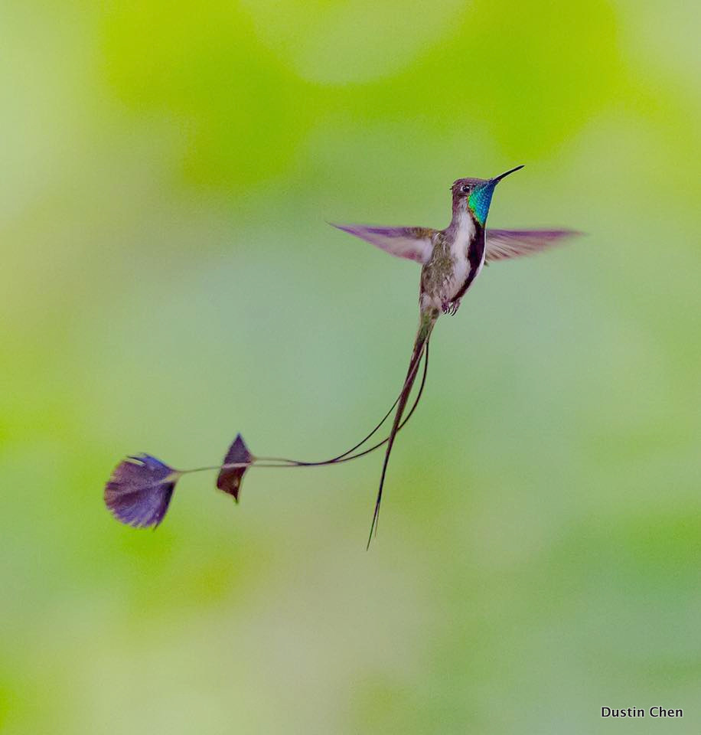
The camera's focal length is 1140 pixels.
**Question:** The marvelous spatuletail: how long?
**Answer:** 0.175 m

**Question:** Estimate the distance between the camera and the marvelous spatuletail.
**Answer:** 0.381 m

